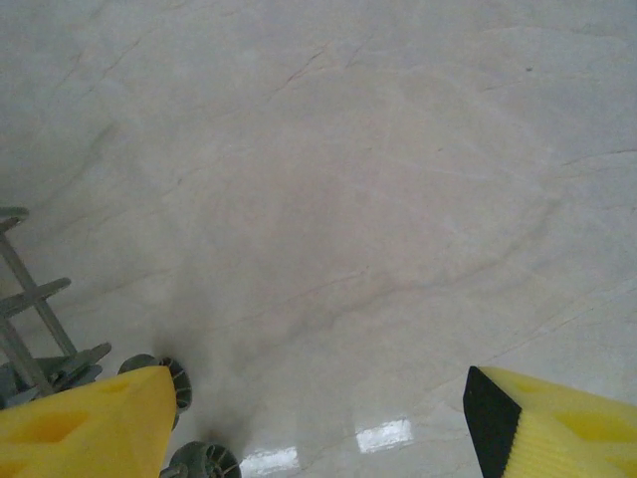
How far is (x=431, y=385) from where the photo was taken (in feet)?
0.627

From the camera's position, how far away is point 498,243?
185mm

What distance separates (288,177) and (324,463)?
0.142m

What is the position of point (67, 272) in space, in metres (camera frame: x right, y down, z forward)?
(-0.116, 0.015, 0.183)

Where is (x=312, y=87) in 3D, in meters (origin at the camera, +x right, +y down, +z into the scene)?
(-0.001, -0.069, 0.176)

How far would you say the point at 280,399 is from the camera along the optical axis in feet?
0.626

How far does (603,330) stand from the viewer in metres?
0.190

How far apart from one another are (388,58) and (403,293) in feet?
0.355

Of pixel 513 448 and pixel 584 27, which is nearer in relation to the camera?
pixel 513 448

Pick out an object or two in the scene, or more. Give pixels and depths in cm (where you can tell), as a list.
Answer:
- bare table (349, 178): 18.0 cm
- wheels (177, 383)

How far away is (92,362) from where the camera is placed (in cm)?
18.0

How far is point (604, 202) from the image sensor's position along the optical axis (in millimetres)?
184

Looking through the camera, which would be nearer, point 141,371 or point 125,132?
point 141,371

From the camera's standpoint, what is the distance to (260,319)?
7.34 inches

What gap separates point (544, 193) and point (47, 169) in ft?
0.759

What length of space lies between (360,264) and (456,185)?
58 millimetres

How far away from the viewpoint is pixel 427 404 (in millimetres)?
192
